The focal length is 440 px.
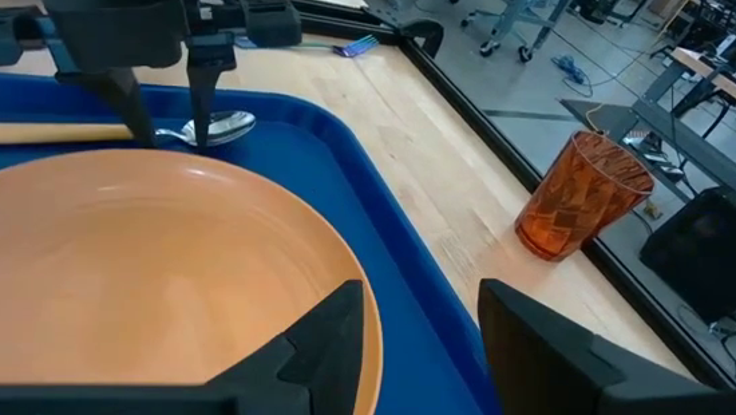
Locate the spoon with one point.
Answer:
(50, 131)

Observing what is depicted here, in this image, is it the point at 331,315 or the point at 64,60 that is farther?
the point at 64,60

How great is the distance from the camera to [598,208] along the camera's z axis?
384 mm

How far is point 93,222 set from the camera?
0.861 ft

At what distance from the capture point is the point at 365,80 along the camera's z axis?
1.826 ft

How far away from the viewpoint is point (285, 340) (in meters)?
0.071

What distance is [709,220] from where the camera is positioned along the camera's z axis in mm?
1994

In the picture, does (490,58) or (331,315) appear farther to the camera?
(490,58)

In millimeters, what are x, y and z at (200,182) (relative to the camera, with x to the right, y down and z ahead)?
(-116, -17, 300)

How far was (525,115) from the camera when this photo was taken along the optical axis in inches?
116.46

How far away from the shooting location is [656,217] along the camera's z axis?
2.608m

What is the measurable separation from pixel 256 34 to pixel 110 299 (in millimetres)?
171

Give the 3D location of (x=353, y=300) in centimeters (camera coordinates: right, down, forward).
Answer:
(-0.3, 1.9, 8.9)

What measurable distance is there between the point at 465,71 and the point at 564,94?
40.25 inches

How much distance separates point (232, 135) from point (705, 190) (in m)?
2.411

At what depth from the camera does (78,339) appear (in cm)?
22.1

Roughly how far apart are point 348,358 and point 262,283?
0.208 meters
